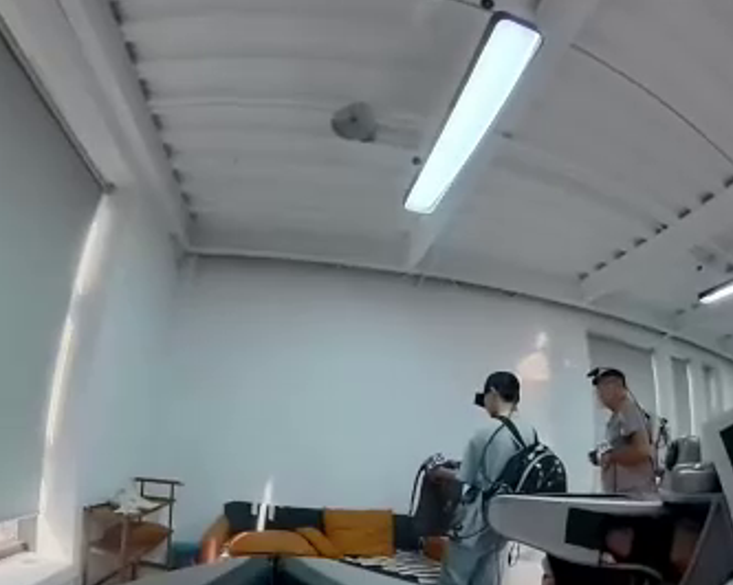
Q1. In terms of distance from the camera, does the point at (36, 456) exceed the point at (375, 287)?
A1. No

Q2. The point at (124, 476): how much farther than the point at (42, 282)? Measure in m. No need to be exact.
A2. 0.4 meters

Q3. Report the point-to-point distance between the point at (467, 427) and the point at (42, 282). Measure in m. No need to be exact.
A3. 3.7 meters

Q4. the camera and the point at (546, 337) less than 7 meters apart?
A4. Yes

